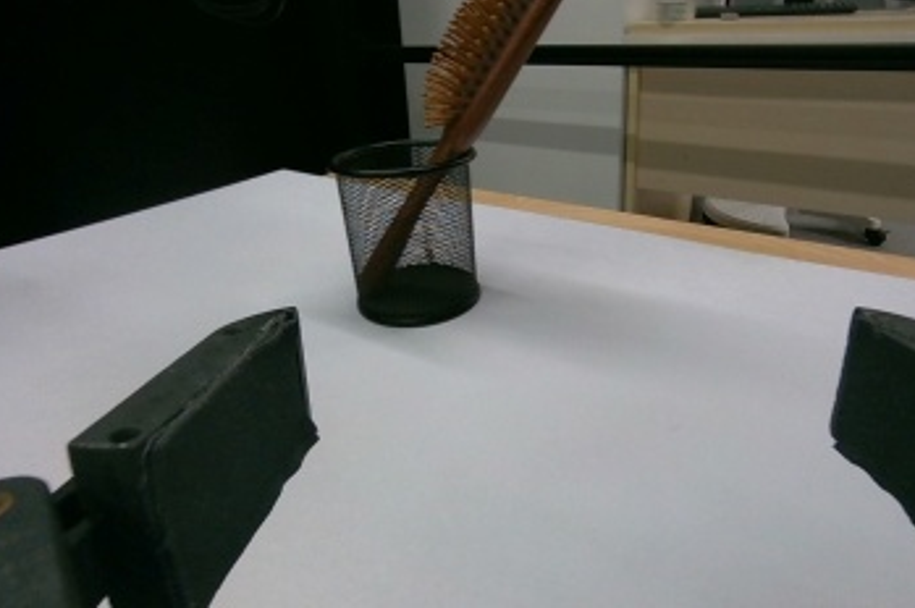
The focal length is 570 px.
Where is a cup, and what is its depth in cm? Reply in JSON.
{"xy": [428, 289], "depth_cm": 35.0}
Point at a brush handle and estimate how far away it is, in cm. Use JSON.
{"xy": [462, 129], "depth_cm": 31.4}
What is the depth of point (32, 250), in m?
0.502
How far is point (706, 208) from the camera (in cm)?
205.4
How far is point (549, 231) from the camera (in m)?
0.490
